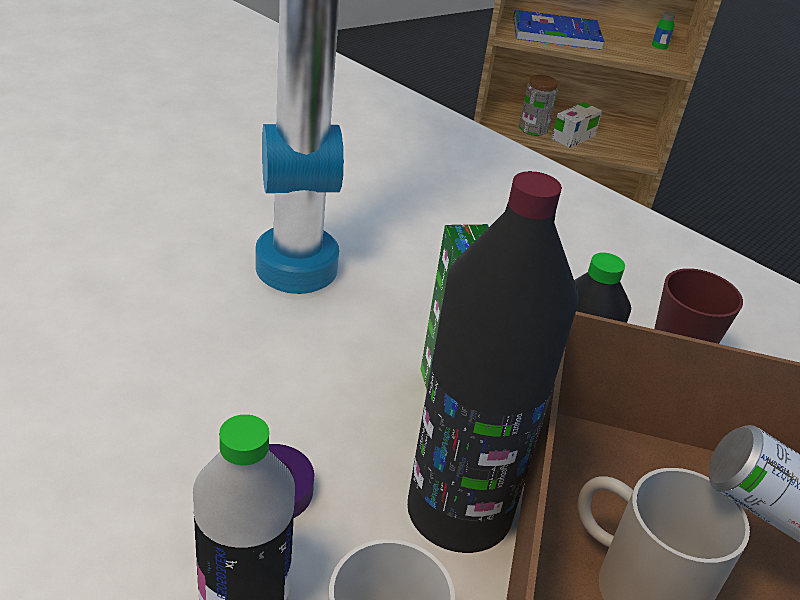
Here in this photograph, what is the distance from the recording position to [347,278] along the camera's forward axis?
954 millimetres

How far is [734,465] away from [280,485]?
31.2 centimetres

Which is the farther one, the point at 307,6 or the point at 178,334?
the point at 178,334

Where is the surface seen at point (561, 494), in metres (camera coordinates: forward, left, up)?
(0.745, -0.137, -0.165)

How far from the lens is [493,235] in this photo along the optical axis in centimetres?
55.1

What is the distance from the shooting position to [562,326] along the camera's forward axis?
22.12 inches

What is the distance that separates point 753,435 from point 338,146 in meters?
0.454

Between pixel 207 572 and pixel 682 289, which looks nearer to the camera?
pixel 207 572

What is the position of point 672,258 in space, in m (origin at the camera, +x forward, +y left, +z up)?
(1.055, -0.328, 0.050)

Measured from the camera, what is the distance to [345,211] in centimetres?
105.7

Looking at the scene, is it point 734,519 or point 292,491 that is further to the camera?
point 734,519

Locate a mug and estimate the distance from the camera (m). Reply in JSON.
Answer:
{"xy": [677, 523], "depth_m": 0.682}

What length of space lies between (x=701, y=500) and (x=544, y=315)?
0.223 meters

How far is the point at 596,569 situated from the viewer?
0.689 meters

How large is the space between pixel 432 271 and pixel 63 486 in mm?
452

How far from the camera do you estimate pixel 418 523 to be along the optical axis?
69.8 centimetres

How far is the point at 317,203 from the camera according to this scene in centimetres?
88.1

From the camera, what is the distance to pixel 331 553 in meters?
0.677
